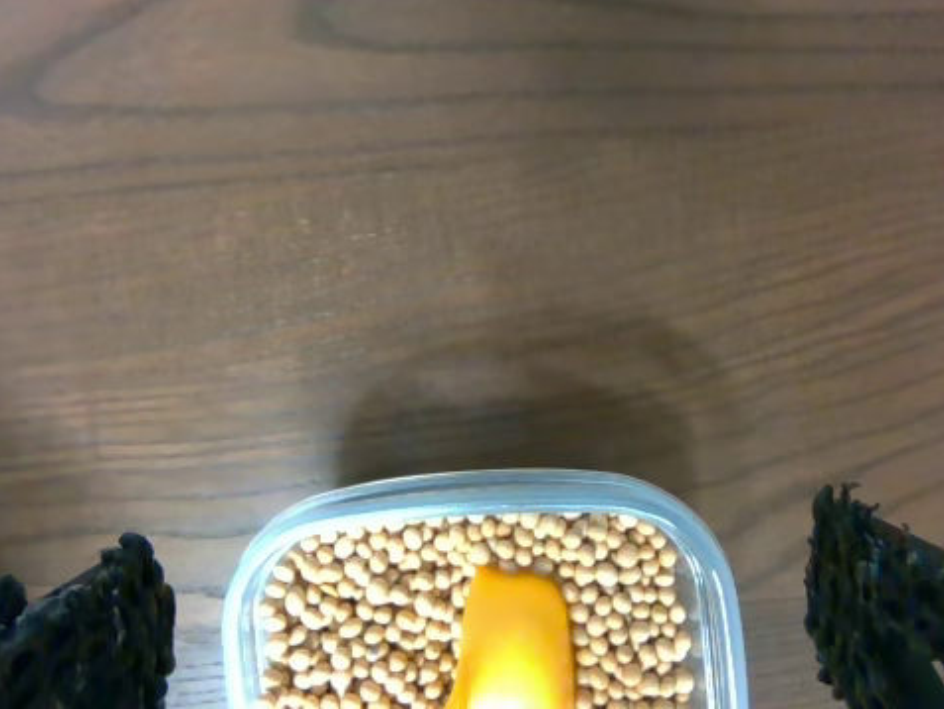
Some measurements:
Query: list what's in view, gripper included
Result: clear container, dried beans, smooth orange-yellow object, dark gripper fingers, wooden surface
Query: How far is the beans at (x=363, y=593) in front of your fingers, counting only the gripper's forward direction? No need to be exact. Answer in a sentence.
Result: The fingertips would draw even with the beans at (x=363, y=593) after a forward move of 9 centimeters.
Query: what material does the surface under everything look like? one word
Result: wood
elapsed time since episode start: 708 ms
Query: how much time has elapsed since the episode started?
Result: 708 ms have elapsed since the episode started.
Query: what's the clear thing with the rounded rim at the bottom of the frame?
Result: a transparent container
